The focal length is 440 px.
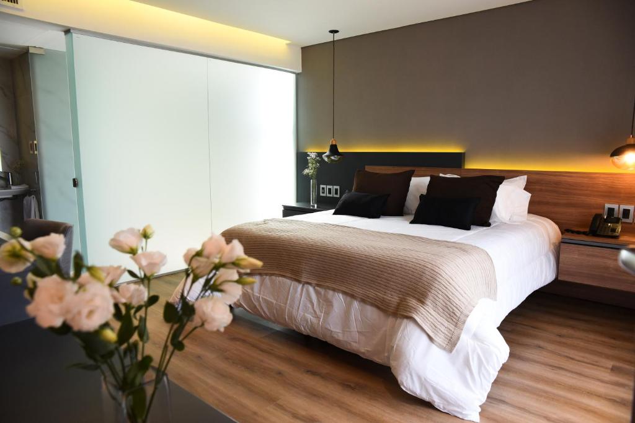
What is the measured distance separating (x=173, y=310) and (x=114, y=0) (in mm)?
3660

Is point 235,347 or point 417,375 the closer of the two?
point 417,375

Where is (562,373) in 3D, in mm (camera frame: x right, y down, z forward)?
(1344, 890, 2414)

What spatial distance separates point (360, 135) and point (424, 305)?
9.93ft

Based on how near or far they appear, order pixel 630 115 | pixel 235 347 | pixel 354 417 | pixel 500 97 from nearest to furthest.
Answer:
pixel 354 417 < pixel 235 347 < pixel 630 115 < pixel 500 97

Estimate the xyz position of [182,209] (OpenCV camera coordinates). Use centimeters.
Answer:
(-135, -2, 438)

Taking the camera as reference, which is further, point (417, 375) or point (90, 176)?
point (90, 176)

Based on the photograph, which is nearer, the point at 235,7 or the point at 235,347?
the point at 235,347

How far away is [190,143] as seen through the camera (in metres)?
4.37

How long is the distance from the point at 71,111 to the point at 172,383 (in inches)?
129

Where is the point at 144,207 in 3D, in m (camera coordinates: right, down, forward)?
(-1.61, -0.03, 4.08)

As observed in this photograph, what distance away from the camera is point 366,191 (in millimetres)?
4020

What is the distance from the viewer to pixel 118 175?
3.88 m

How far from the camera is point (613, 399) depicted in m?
2.16

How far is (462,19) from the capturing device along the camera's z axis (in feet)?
13.1

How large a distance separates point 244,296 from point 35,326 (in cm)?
152

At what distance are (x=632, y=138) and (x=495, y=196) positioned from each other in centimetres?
99

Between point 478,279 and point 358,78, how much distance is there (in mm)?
3083

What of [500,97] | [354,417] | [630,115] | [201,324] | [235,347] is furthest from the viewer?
[500,97]

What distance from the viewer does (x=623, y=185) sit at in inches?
129

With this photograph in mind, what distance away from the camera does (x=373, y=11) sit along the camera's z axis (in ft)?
12.8

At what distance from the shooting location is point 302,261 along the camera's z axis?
2.67 meters

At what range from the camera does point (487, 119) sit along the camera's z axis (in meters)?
3.95
